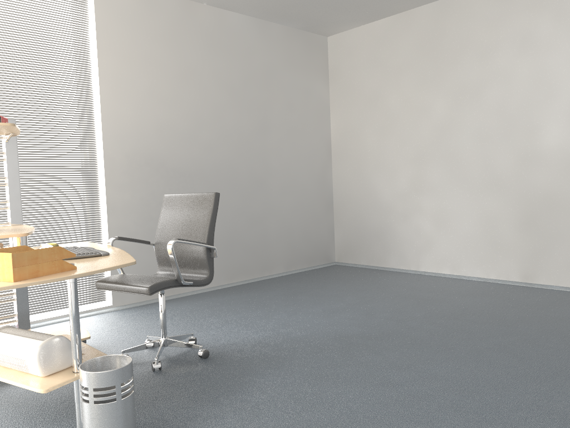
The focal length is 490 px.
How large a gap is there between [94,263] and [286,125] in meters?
3.93

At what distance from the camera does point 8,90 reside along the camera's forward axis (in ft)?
13.0

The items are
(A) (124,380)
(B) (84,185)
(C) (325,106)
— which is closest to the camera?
(A) (124,380)

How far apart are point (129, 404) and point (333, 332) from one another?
1.84 meters

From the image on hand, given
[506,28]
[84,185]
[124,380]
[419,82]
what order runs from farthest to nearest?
1. [419,82]
2. [506,28]
3. [84,185]
4. [124,380]

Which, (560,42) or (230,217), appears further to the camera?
(230,217)

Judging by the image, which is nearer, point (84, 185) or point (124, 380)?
point (124, 380)

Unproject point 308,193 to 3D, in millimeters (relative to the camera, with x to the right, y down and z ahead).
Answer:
(300, -257, 6250)

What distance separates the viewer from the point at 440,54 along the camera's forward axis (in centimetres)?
533

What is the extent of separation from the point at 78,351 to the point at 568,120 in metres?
4.42

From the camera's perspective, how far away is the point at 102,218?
14.9 feet

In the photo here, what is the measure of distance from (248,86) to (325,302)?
103 inches

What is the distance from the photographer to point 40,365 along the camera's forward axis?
213cm

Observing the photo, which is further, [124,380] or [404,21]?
[404,21]

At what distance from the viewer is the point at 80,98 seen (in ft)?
14.2

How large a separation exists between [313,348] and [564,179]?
296cm

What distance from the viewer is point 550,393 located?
242 centimetres

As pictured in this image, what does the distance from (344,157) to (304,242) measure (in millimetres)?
1227

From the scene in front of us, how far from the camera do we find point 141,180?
4.68m

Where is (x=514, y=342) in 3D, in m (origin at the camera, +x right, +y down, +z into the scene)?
(1.48, 0.83, 3.19)

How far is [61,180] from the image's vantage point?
4241mm

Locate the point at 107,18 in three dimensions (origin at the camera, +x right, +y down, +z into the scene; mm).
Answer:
(-1596, -1751, 4429)

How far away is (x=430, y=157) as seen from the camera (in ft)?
18.0
